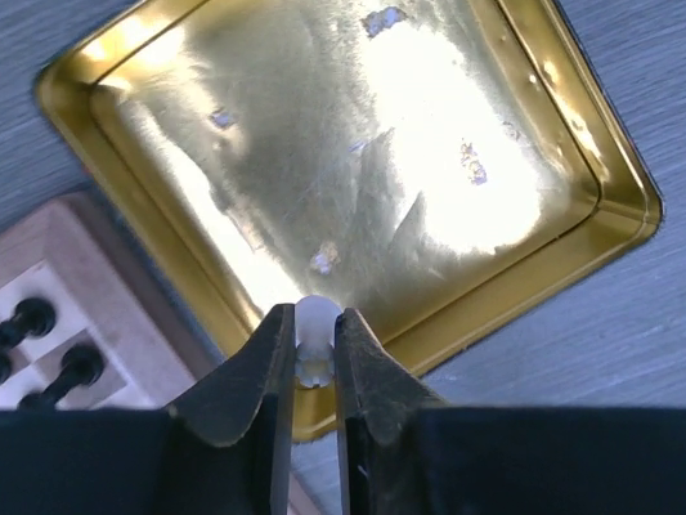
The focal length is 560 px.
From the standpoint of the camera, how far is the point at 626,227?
0.22 metres

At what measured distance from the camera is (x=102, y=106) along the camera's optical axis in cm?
23.5

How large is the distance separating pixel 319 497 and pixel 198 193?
162 millimetres

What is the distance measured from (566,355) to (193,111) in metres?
0.21

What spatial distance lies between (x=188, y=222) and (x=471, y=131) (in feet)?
0.43

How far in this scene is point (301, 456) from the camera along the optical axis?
275mm

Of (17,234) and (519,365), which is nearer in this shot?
(17,234)

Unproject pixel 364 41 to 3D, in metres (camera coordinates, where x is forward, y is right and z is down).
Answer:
(0.235, 0.009, -0.091)

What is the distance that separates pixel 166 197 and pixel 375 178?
0.306 ft

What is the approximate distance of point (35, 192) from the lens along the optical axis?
0.25 m

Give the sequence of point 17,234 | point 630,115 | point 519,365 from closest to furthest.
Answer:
point 17,234, point 630,115, point 519,365

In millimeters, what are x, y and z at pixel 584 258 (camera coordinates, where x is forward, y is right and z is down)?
(225, 96, 0)

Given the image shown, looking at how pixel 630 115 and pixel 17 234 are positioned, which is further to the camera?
pixel 630 115

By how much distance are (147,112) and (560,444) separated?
240 mm

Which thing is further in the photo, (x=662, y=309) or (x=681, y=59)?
(x=662, y=309)

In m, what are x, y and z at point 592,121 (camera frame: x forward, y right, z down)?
(0.223, 0.099, -0.054)

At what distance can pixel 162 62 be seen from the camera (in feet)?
0.77

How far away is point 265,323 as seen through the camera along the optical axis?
0.412 feet

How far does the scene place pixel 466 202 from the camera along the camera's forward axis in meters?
0.25

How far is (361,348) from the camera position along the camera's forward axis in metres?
0.11

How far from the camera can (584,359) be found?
273 mm

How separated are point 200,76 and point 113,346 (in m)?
0.12

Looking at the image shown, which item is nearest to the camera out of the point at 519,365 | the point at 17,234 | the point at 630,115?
the point at 17,234
